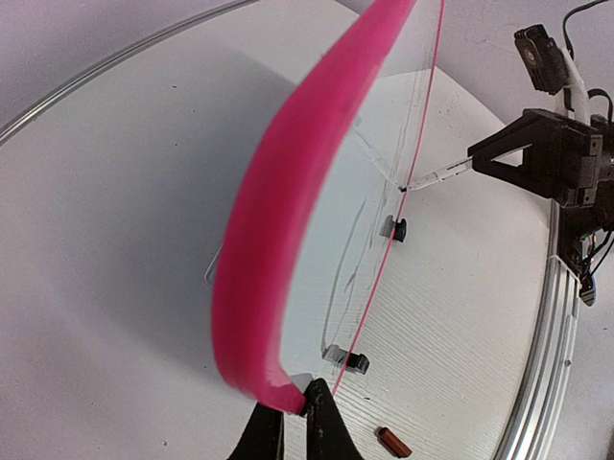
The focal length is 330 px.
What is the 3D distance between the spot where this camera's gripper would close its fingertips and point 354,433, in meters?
0.226

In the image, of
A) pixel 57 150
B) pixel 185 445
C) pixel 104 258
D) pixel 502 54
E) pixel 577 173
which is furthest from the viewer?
pixel 502 54

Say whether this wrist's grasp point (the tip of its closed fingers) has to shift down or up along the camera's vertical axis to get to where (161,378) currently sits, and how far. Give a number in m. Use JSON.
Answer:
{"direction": "down", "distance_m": 0.079}

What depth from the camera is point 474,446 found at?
0.278m

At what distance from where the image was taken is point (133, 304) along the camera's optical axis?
259 millimetres

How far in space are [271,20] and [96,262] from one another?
19.12 inches

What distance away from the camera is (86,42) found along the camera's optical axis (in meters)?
0.342

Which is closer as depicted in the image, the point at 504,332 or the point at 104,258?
the point at 104,258

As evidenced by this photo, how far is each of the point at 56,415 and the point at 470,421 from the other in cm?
42.1

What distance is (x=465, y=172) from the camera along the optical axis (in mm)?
459

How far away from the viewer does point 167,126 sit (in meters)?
0.348

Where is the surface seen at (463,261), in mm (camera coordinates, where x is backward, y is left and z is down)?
(-382, -212, 48)

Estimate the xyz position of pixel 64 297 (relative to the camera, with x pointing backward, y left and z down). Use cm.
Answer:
(-24.0, 21.3, 6.7)

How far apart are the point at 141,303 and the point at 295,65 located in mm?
390

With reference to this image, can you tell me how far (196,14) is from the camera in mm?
467

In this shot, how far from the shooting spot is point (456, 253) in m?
0.384

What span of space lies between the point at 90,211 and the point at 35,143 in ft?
0.441

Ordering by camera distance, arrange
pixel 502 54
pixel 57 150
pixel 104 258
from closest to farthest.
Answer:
pixel 104 258 < pixel 57 150 < pixel 502 54

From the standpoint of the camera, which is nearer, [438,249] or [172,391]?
[172,391]

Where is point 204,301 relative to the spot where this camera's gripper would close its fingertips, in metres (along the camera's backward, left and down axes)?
(-0.186, 0.084, 0.017)

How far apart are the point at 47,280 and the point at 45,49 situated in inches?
11.65

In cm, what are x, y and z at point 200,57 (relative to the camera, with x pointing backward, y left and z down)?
(-41.5, 14.2, -24.1)

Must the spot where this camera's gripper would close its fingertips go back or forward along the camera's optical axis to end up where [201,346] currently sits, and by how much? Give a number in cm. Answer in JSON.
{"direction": "forward", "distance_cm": 16.8}

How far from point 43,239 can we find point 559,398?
677 mm

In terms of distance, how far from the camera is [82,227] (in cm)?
27.2

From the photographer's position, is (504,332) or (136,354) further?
(504,332)

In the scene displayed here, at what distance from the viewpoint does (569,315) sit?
390mm
